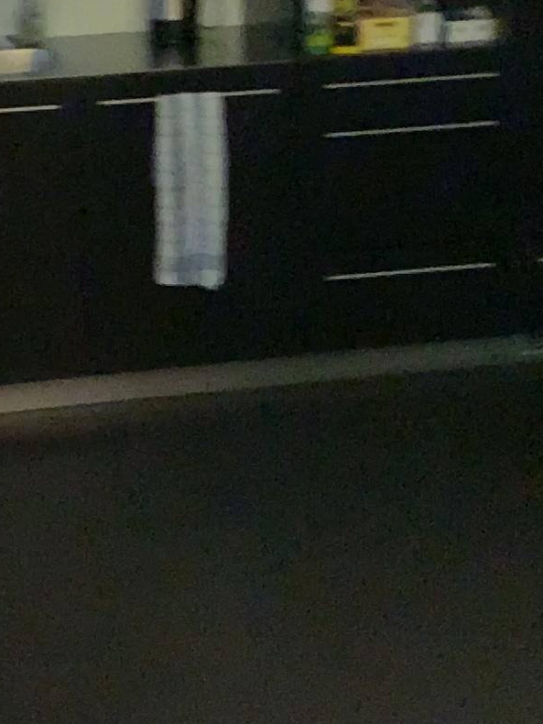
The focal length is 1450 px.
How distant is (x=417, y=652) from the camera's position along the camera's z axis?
2.80m

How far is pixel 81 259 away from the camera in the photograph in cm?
364

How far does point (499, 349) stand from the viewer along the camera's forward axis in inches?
158

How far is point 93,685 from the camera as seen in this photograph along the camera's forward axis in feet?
8.80

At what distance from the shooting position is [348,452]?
11.7 ft

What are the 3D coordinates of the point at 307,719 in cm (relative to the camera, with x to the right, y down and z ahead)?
(6, 60, 260)

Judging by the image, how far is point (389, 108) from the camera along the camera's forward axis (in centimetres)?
368

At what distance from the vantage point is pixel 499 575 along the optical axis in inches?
120

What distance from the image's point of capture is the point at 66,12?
397cm

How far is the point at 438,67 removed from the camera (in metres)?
3.69
